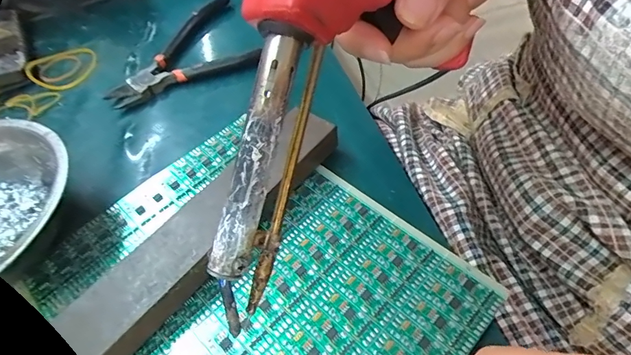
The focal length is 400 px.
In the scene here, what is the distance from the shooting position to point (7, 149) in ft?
0.81

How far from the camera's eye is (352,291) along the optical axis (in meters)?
0.19

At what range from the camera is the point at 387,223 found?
0.712 feet

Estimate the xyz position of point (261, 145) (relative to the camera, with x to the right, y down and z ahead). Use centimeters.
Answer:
(-1.8, -1.1, 13.5)

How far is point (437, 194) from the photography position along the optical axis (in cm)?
27.3

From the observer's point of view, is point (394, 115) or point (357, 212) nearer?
point (357, 212)

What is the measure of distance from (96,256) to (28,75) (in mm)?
196

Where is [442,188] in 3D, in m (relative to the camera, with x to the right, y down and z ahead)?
(0.090, 0.007, 0.284)

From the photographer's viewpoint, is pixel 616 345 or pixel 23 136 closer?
pixel 616 345

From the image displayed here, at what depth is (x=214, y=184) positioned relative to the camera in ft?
0.72

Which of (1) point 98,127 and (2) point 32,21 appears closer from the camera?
(1) point 98,127

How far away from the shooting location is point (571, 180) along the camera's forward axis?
0.741 ft

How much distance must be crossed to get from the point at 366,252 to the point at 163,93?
0.20 meters

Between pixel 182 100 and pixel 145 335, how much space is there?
17.5cm

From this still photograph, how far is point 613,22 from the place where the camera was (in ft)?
0.52

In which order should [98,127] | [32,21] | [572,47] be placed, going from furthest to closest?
[32,21]
[98,127]
[572,47]

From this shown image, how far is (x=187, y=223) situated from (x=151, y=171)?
70mm

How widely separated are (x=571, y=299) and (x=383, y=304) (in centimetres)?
12.1

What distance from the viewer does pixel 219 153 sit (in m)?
0.26

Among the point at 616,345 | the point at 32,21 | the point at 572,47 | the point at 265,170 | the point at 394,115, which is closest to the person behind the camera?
the point at 265,170

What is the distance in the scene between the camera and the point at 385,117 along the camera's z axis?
35.6cm

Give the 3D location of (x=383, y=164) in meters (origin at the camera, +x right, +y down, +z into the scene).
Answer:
(0.042, -0.008, 0.250)

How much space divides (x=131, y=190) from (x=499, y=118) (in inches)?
9.67
